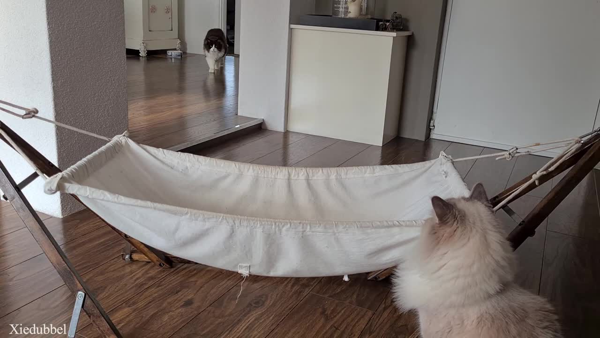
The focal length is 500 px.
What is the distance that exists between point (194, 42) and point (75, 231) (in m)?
5.57

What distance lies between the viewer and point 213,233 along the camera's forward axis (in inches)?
53.4

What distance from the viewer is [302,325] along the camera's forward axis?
154cm

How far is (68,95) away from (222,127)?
1420 millimetres

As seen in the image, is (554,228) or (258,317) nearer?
(258,317)

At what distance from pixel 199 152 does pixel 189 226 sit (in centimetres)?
176

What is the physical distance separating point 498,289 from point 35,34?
1.86 meters

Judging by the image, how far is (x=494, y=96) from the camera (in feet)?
11.4

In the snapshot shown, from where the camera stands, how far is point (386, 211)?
1840 mm

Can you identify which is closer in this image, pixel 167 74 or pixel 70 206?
pixel 70 206

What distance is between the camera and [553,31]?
3.23 m

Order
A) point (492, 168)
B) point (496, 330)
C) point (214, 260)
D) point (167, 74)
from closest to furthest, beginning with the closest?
point (496, 330) → point (214, 260) → point (492, 168) → point (167, 74)

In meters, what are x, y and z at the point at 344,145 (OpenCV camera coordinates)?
(0.30, -0.16, 3.43)

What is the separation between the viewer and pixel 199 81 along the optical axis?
5.01 meters

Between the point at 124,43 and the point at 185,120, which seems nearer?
the point at 124,43

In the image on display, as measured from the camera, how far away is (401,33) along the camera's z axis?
3293 mm

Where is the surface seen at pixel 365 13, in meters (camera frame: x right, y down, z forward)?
(0.46, -1.10, 3.52)

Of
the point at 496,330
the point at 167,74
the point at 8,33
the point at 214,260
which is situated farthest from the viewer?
the point at 167,74

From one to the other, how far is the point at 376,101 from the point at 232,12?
4403mm

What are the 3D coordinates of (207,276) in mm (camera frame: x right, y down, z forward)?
(-326, 379, 1767)

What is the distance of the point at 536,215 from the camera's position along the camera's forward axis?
143cm

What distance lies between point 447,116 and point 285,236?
2.62 m

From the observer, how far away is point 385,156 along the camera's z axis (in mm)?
3244
